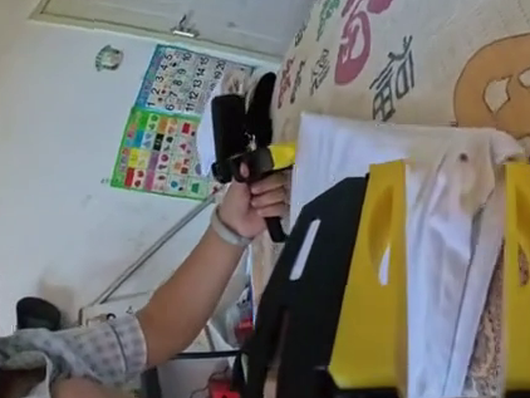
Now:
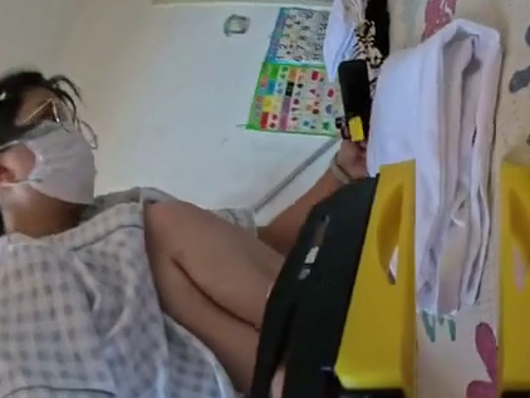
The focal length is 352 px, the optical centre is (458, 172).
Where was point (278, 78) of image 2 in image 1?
[146, 128]
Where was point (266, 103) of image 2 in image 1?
[133, 157]
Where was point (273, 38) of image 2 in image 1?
[145, 79]
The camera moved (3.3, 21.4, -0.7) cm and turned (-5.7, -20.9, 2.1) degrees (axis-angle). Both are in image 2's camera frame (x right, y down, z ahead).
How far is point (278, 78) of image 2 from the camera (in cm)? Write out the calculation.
Same point in image 1: (146, 128)
Lens distortion: too large to triangulate
Depth ≈ 190.2 cm
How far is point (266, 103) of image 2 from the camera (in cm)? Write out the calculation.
Same point in image 1: (133, 157)
Lens distortion: too large to triangulate
Depth ≈ 184.1 cm
